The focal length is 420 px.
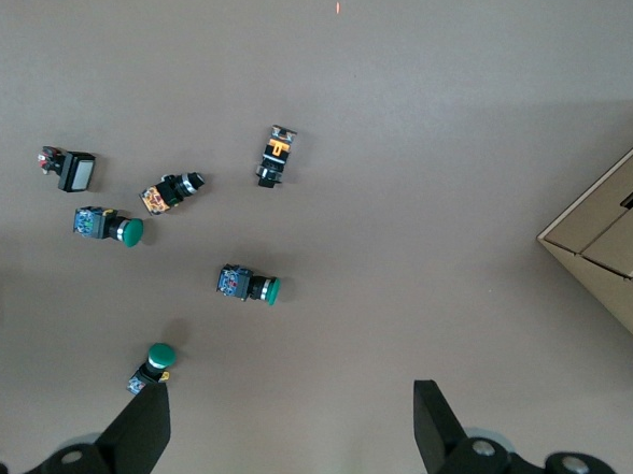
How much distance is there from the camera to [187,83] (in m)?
0.52

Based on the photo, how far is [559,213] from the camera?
21.24 inches

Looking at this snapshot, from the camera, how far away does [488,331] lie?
582mm

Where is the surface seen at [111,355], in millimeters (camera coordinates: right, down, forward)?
(-299, 173, 606)

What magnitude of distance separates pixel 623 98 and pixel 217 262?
555mm

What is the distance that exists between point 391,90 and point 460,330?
33.9 cm

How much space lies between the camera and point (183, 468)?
64.9 cm

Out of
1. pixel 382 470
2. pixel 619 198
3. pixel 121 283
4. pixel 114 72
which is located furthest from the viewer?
pixel 382 470

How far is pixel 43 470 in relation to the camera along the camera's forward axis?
100mm

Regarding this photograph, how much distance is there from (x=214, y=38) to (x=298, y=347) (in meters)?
0.42

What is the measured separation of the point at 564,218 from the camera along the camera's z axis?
1.743 feet

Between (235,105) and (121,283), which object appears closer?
(235,105)

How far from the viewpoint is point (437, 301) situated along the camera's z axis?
22.58 inches

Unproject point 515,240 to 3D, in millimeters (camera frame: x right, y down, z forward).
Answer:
(264, 4, 550)

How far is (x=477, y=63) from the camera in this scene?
500 millimetres

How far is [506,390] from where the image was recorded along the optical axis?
1.980 ft

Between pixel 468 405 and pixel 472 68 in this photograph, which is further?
pixel 468 405

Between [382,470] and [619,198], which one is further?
[382,470]

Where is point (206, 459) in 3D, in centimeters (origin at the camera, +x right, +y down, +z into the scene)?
(-17.1, 34.7, 64.4)

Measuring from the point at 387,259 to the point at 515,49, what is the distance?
0.987ft

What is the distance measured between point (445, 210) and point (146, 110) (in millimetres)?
402

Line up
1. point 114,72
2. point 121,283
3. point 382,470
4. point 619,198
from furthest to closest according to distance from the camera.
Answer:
point 382,470 → point 121,283 → point 114,72 → point 619,198

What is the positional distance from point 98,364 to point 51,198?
24.9cm
